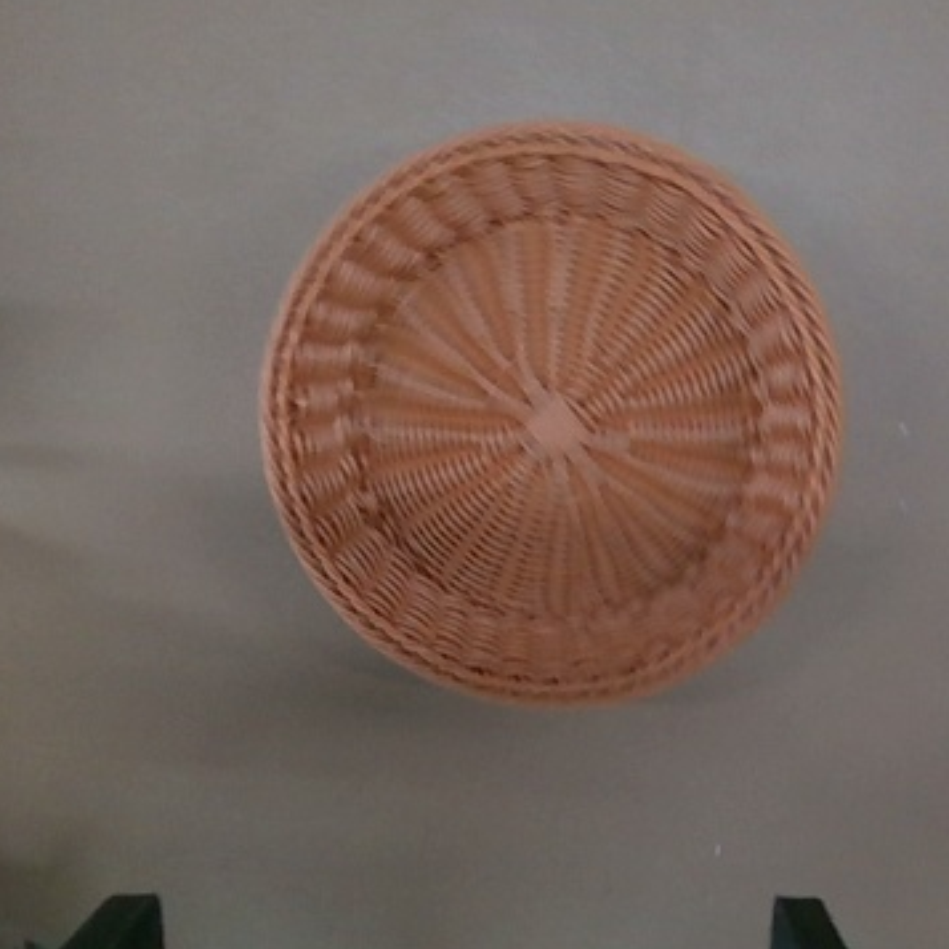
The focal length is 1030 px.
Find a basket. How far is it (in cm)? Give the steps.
Pixel: (554, 376)
Edge pixels: (550, 123), (550, 703)
Apparent span = 703 - 123 = 580 px
Physical span ~ 28.9 cm
Depth = focal length * physical span / apparent span = 1030 * 28.9 / 580 = 51.3 cm
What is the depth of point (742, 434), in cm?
55.7
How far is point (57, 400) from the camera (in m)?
0.584
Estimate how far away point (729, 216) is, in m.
0.491
